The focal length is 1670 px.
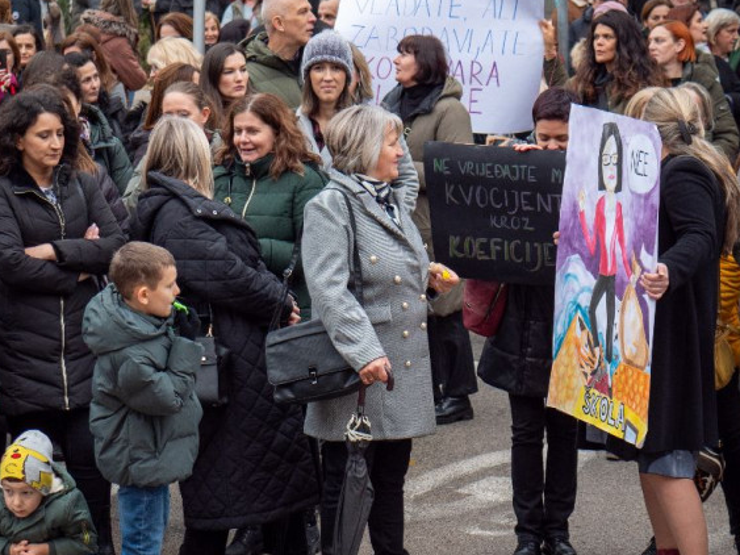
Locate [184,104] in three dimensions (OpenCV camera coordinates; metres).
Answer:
(-0.77, -0.72, 6.93)

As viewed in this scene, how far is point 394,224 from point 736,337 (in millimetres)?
1366

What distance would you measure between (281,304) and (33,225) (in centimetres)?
94

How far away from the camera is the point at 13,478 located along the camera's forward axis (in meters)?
5.44

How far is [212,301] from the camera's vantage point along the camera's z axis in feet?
19.5

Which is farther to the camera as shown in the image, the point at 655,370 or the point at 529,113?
the point at 529,113

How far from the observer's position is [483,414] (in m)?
8.68

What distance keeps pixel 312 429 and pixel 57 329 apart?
1.01m

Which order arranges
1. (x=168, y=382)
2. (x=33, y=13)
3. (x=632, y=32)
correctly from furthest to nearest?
(x=33, y=13) > (x=632, y=32) > (x=168, y=382)

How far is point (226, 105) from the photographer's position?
750 cm

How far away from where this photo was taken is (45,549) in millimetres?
5478

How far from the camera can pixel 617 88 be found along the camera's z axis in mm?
8115

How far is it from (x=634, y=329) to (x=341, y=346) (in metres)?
0.97

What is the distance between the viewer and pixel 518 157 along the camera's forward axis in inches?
248

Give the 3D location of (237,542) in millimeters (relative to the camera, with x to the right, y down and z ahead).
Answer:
(-524, 1045, 6603)

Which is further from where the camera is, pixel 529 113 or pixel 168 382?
pixel 529 113

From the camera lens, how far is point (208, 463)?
5.99m

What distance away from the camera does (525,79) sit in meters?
8.90

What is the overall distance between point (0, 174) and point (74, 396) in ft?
2.78

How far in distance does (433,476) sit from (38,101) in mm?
2665

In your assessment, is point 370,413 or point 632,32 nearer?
point 370,413

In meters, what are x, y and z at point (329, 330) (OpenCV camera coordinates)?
(-0.14, 0.18, 5.54)

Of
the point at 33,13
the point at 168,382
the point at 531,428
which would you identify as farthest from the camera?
the point at 33,13
